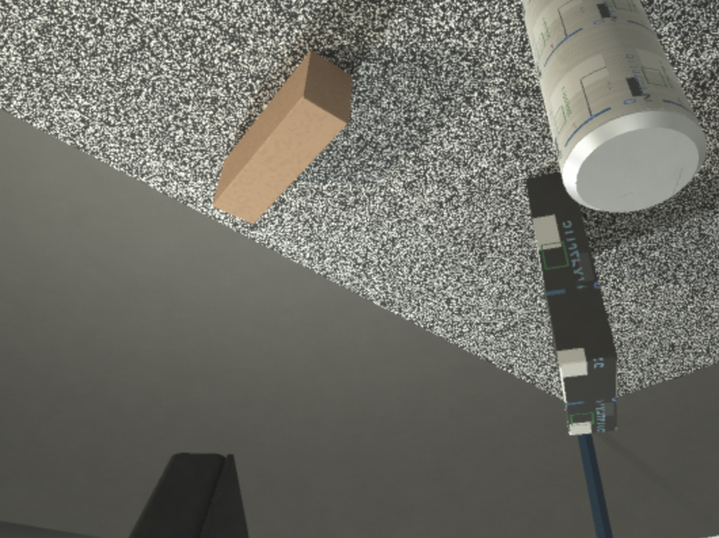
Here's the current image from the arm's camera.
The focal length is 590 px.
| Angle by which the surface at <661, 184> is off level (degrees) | 0 |
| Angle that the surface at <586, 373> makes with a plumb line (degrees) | 90 |
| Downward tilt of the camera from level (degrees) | 36 |
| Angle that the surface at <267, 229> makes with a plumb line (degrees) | 90 |
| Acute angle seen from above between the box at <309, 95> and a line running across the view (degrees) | 54 |
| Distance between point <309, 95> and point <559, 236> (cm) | 18 |
